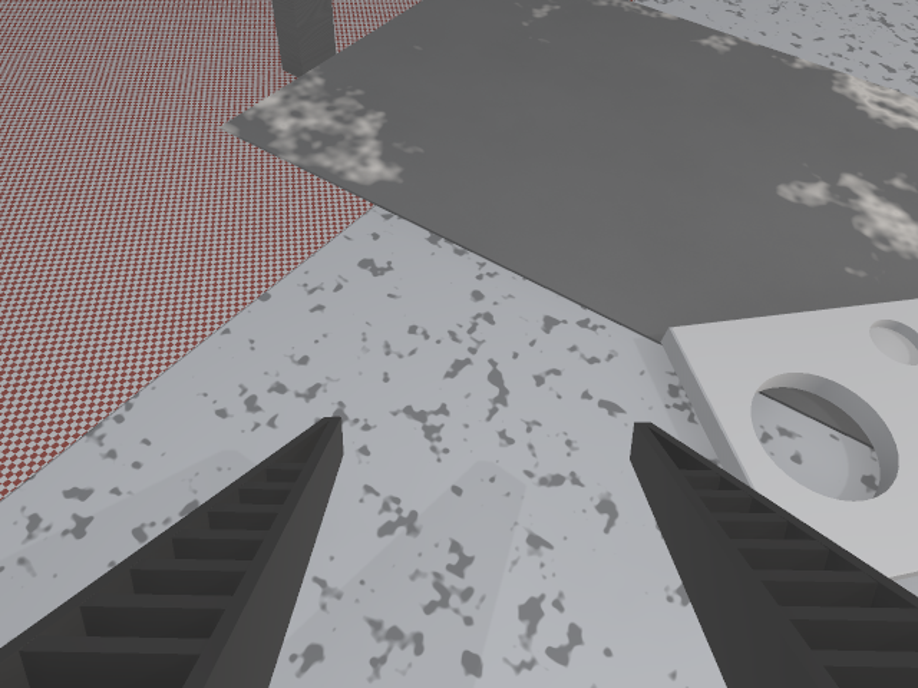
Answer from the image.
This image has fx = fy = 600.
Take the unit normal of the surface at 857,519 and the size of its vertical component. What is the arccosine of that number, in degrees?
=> 0°
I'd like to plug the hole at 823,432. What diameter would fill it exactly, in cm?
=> 4.0cm
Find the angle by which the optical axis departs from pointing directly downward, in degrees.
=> 37°
